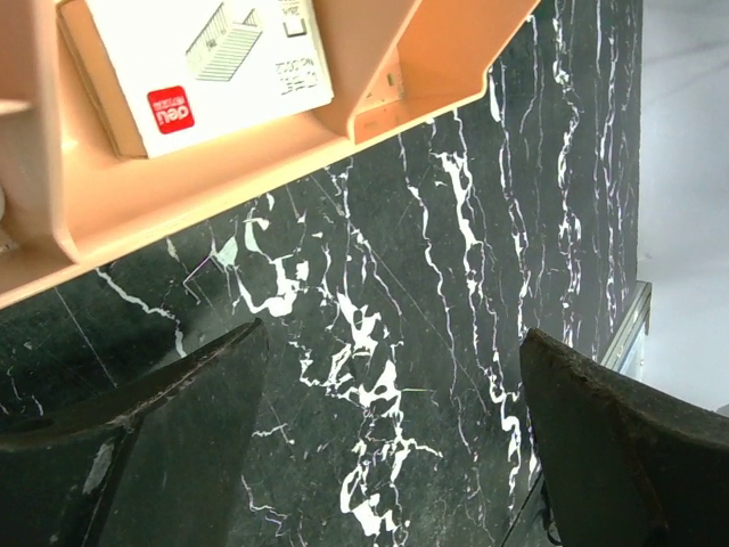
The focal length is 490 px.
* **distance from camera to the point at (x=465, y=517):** 33.6 centimetres
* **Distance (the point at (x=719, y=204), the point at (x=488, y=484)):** 47.4 centimetres
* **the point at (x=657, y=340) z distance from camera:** 72.6 centimetres
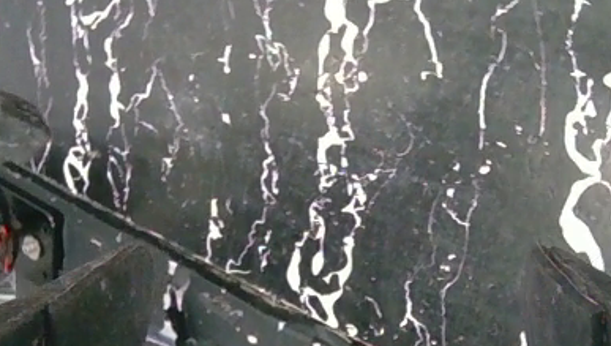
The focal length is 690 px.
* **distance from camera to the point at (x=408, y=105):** 33.3 centimetres
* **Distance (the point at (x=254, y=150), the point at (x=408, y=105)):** 10.5 centimetres
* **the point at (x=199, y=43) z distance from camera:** 40.7 centimetres
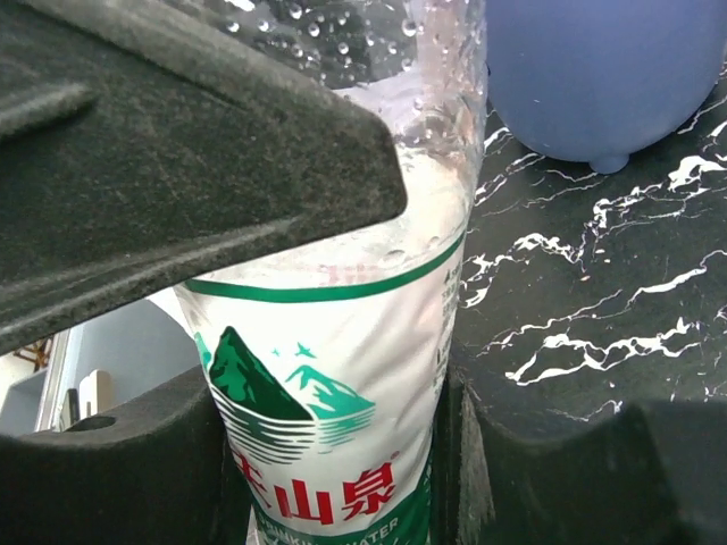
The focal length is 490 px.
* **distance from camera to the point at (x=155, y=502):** 6.1 centimetres
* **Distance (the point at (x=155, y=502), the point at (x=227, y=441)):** 3.1 centimetres
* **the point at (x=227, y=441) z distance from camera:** 9.2 centimetres
